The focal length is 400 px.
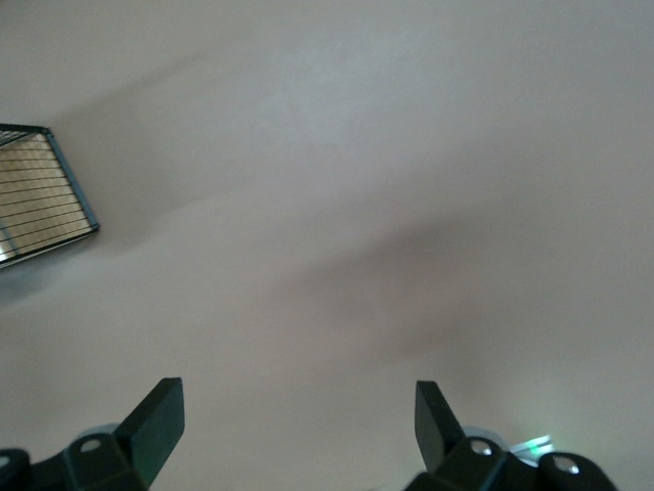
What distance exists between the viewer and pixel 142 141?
54.9cm

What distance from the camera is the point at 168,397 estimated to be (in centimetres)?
13.5

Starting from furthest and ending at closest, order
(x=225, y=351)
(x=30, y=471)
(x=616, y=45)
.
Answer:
(x=225, y=351), (x=616, y=45), (x=30, y=471)

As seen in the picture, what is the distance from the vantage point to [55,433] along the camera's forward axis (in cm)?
69.2

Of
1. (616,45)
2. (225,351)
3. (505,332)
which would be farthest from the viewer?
(225,351)

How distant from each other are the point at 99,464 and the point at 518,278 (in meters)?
0.566

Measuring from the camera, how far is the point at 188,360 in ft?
2.079

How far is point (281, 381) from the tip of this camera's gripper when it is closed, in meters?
0.496

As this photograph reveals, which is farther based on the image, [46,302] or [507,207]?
[46,302]

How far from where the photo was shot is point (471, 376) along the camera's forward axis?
60.5 cm

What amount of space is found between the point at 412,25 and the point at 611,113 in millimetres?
276

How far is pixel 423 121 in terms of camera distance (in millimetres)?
515

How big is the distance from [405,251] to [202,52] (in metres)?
0.380

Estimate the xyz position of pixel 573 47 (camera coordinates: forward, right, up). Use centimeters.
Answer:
(48.1, 30.0, 24.5)

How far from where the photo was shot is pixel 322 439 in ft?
2.149

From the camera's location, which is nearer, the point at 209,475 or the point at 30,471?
the point at 30,471

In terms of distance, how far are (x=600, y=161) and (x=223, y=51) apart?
0.512m

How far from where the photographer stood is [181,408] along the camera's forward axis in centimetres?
15.0

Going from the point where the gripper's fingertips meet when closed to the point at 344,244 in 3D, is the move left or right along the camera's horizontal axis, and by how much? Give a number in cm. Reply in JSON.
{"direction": "right", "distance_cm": 3.3}

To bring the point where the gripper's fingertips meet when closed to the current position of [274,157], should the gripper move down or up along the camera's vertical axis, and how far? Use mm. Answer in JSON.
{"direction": "up", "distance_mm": 183}

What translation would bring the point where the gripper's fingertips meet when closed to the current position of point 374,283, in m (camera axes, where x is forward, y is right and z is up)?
(0.414, 0.076, 0.006)

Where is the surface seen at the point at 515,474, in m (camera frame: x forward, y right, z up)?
(0.101, 0.048, -0.058)

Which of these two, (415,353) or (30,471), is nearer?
(30,471)

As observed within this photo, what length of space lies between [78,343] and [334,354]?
42.0 centimetres

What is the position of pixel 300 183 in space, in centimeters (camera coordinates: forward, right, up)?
(54.8, -4.0, 8.8)

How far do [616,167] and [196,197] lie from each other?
569mm

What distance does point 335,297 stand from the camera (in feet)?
1.928
